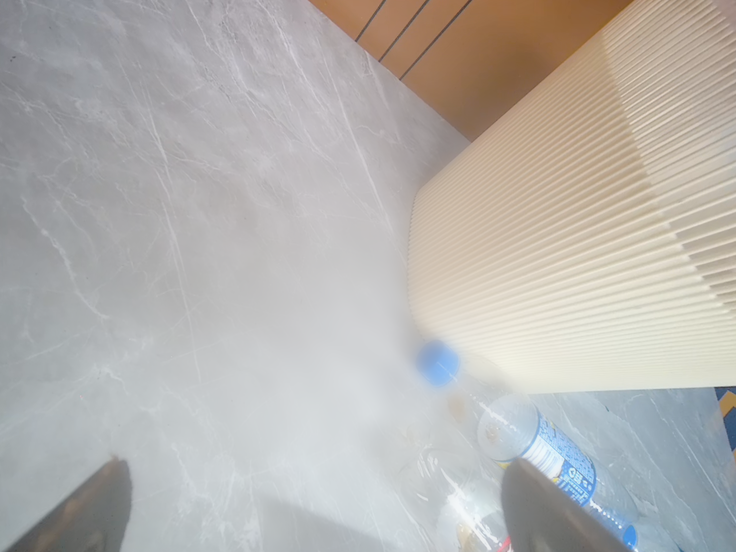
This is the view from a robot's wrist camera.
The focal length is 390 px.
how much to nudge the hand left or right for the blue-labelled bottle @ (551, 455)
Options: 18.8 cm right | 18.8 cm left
18.8 cm right
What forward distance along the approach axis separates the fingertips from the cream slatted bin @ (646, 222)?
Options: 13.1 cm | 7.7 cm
13.1 cm
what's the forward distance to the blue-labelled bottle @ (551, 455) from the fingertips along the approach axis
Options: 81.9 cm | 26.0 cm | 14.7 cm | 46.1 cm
14.7 cm
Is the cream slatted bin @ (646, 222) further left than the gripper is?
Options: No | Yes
No
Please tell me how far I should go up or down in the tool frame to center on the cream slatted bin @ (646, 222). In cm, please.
1.2 cm up
